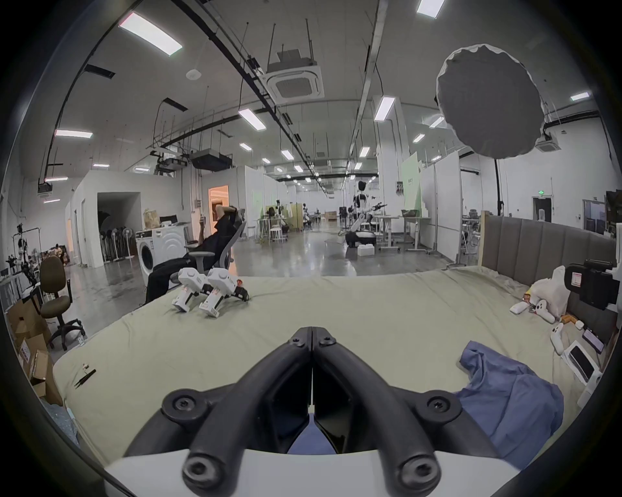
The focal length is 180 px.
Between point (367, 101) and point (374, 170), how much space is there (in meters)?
2.880

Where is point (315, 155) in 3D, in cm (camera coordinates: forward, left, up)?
(771.2, -18.2, 427.4)

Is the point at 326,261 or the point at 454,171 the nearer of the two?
the point at 454,171

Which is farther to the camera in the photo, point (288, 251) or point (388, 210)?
point (388, 210)

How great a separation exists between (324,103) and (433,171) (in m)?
4.583

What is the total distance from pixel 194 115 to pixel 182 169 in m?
2.504

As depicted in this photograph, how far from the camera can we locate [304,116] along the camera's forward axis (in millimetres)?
5696

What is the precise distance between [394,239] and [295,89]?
4.352m

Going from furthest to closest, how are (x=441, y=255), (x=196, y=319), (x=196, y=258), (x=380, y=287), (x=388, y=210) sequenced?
1. (x=388, y=210)
2. (x=441, y=255)
3. (x=196, y=258)
4. (x=380, y=287)
5. (x=196, y=319)

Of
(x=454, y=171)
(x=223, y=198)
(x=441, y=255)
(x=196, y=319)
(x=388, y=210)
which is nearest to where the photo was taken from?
(x=196, y=319)

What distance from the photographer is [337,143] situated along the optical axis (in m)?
6.990

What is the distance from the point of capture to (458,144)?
204.37 inches

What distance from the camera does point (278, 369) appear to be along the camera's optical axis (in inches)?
2.65

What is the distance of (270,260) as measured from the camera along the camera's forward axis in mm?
3613

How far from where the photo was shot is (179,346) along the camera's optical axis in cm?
42.3

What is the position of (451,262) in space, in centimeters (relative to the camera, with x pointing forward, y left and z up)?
(240.5, -225.9, -22.3)

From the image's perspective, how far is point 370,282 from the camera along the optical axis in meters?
0.902

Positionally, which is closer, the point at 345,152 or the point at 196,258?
the point at 196,258

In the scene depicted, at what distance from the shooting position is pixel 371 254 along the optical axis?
11.122ft

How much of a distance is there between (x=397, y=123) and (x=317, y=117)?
2906 millimetres

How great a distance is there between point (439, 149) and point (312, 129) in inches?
206.83

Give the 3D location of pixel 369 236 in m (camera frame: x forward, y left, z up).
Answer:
(3.861, -1.255, 0.278)

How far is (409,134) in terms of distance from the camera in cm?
544.2
